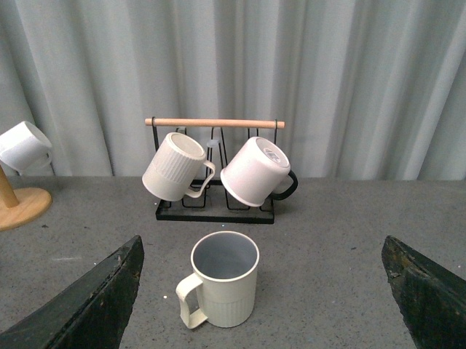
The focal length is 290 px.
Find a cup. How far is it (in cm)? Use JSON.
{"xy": [223, 256], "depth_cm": 40.6}
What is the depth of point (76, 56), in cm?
55.4
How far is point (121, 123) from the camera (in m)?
0.642
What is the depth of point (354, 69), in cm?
60.5
